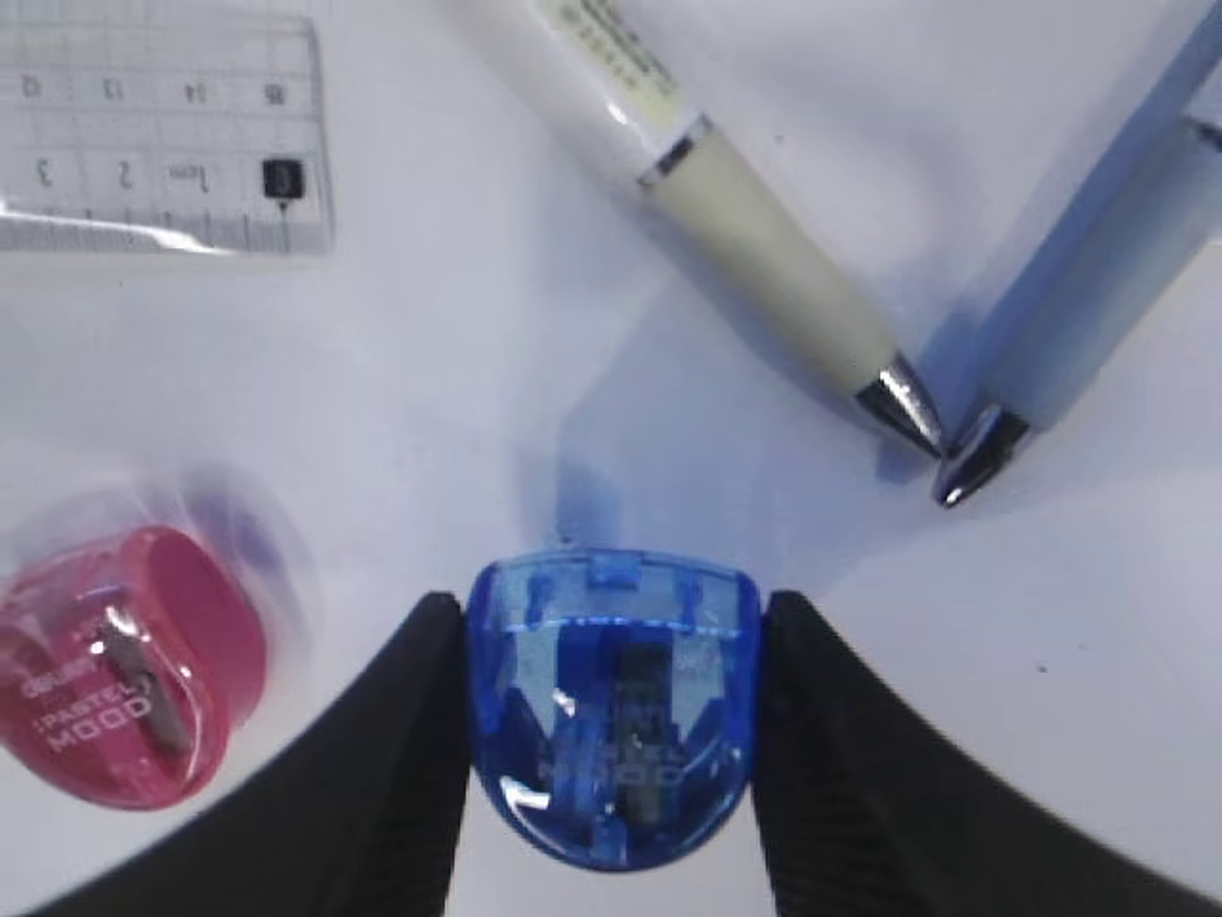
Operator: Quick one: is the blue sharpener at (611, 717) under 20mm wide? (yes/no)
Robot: no
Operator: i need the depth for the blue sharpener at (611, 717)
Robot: about 10.7cm
